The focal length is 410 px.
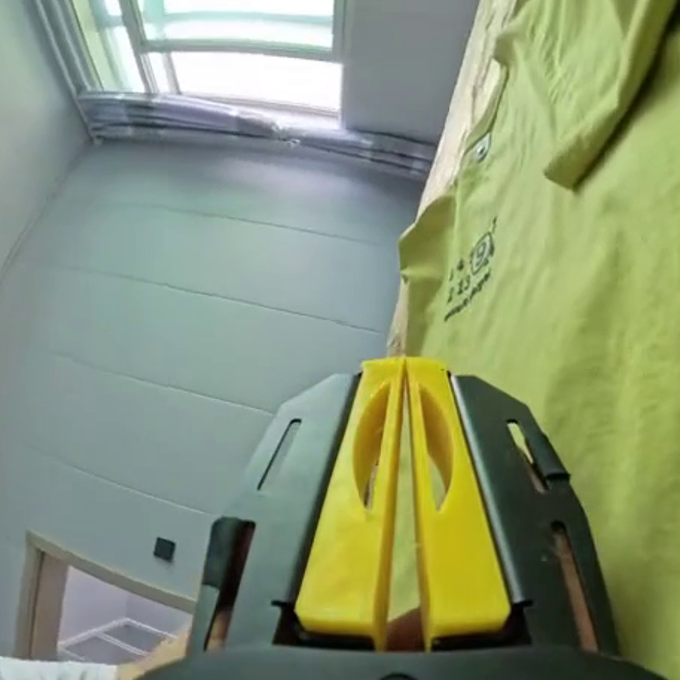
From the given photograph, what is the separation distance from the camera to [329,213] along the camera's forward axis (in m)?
2.728

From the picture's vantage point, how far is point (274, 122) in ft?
8.733

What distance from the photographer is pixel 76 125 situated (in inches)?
107.32

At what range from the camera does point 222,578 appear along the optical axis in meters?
0.065

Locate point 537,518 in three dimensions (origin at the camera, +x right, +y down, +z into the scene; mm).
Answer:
(36, 33, 66)

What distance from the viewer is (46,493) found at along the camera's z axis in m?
2.054

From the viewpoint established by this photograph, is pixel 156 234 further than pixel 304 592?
Yes

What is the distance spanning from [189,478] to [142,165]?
88.45 inches

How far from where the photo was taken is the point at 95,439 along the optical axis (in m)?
2.163

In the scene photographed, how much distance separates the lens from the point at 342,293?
2510 millimetres

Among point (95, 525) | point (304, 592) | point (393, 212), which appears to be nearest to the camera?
point (304, 592)

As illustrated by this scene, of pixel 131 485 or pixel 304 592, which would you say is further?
pixel 131 485

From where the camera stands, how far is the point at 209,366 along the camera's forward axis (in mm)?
2318

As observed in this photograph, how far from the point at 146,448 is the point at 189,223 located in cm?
143.1

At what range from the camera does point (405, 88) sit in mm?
2202

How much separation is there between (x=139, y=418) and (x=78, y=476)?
0.515 m

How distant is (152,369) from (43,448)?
0.857 m

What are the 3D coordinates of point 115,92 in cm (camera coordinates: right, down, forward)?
(-166.7, -177.4, 254.4)

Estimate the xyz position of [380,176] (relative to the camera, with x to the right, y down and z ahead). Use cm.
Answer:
(25.9, -117.6, 287.2)

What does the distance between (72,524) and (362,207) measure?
8.719 feet

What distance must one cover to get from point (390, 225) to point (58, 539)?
2.823 m

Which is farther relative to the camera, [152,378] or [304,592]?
[152,378]

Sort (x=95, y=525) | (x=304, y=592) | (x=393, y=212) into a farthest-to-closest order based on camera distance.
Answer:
(x=393, y=212) > (x=95, y=525) > (x=304, y=592)
